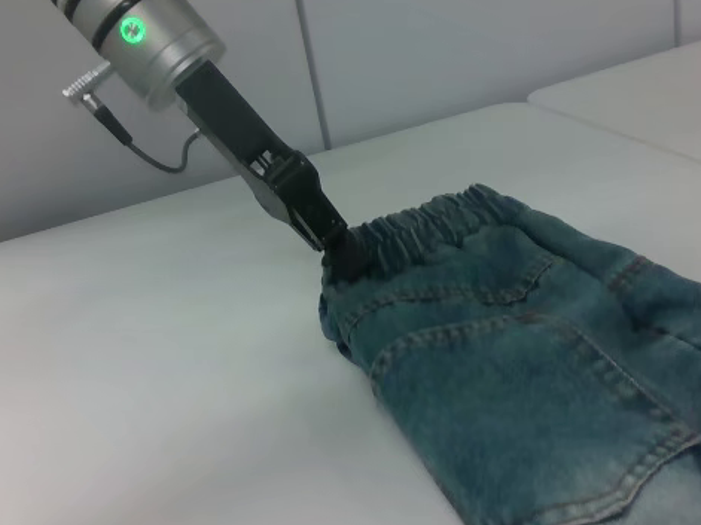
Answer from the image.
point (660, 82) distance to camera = 84.0 cm
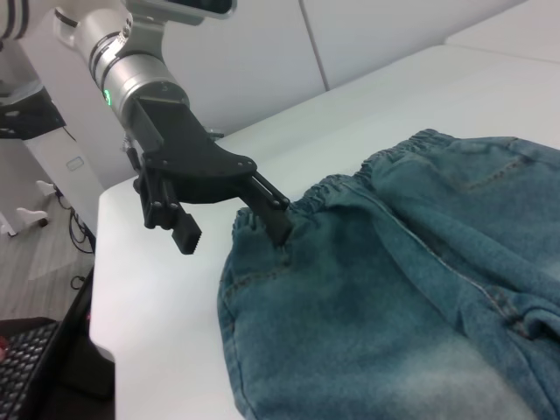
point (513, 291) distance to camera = 33.9 cm
